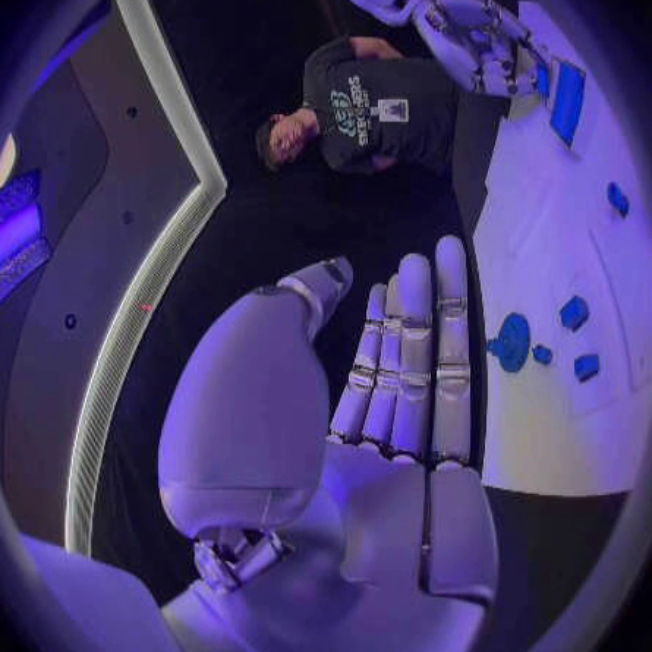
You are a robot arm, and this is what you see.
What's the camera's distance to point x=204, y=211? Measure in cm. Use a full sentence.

Point x=204, y=211 is at a depth of 113 cm.

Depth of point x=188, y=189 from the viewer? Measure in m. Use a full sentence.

Relative to the camera, point x=188, y=189 sits at a depth of 1.04 m.

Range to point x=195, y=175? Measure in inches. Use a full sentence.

Seen from the camera, point x=195, y=175 lies at a depth of 41 in.

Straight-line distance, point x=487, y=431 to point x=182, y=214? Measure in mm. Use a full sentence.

The distance separating point x=487, y=431 and point x=182, y=214 is roughly 1610 mm.

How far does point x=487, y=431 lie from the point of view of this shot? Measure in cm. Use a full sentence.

The estimated depth of point x=487, y=431 from the camera is 27 cm.

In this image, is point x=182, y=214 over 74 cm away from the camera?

yes

